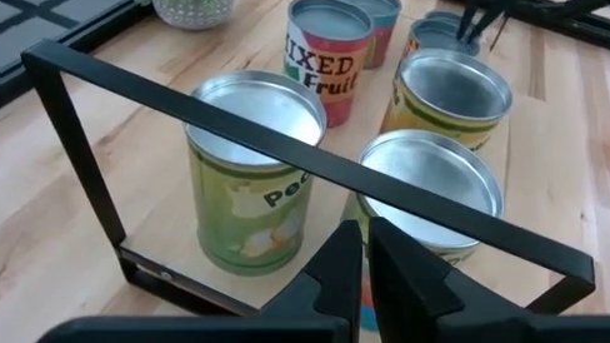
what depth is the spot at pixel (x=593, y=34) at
The camera is 615 mm from the spot at pixel (x=593, y=34).

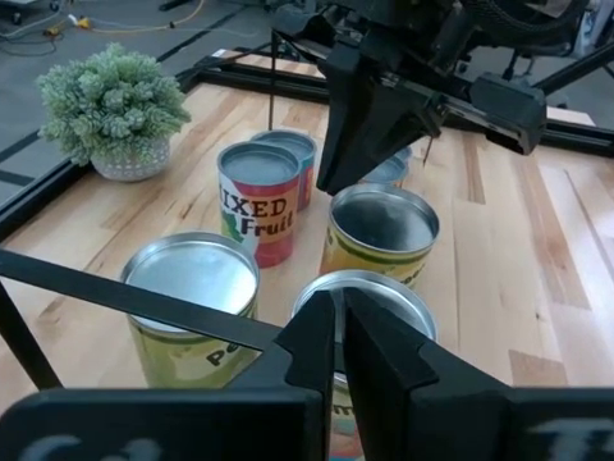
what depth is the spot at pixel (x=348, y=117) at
The camera is 262 mm from the spot at pixel (x=348, y=117).

